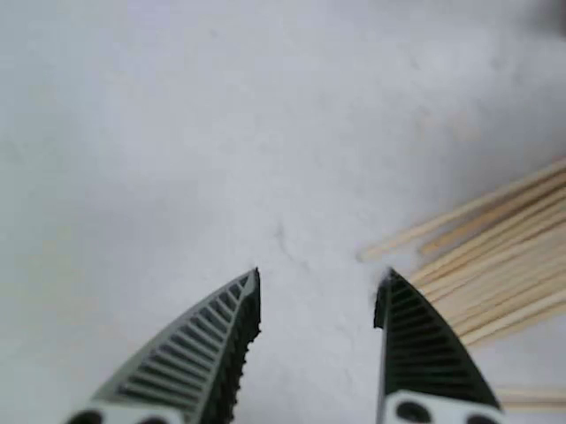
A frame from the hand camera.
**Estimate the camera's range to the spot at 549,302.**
24.4 cm

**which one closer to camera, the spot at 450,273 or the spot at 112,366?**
The spot at 450,273

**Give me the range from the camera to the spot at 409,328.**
10.0 cm

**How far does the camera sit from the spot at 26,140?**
29.8 cm

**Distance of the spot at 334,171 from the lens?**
26.0 cm

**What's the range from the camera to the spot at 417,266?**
25.6 cm

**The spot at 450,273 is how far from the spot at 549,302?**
6.0 cm

